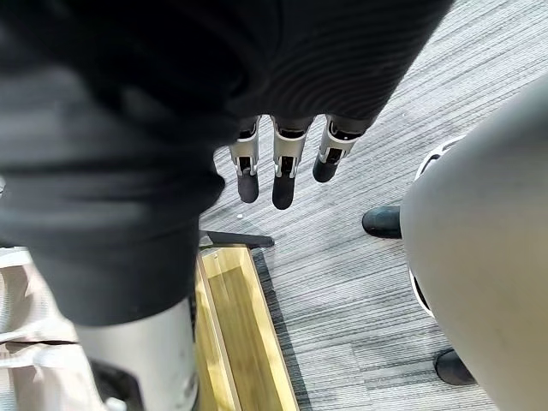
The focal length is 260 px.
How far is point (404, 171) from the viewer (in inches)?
21.18

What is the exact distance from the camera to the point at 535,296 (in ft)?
0.35

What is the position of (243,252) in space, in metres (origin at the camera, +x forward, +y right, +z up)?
(0.586, -0.053, -0.084)

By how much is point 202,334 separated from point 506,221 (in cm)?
40.2

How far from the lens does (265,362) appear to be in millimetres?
531

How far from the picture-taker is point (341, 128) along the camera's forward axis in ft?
0.40

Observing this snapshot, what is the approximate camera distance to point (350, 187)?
58.5cm

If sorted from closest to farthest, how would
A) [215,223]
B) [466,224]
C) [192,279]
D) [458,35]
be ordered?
[192,279], [466,224], [458,35], [215,223]

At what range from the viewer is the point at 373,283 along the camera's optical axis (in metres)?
0.55

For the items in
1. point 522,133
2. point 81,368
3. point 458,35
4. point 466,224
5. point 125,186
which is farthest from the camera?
point 458,35

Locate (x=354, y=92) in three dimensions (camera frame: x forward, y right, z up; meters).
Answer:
(0.078, 0.027, 0.037)

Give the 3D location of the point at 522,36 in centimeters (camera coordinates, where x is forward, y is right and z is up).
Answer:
(45.9, 47.7, 33.4)

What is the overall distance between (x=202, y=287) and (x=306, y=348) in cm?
32.1

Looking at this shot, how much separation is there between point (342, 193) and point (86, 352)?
23.01 inches

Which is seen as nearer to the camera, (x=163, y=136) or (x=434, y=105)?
(x=163, y=136)

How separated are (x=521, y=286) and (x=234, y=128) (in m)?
0.14

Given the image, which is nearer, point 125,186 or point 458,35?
point 125,186

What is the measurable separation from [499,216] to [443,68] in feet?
1.83

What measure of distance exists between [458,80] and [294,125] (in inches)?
22.44

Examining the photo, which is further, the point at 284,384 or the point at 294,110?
the point at 284,384

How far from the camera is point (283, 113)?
0.281 ft

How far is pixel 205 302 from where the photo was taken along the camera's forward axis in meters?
0.42

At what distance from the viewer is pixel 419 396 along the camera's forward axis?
49.4 centimetres
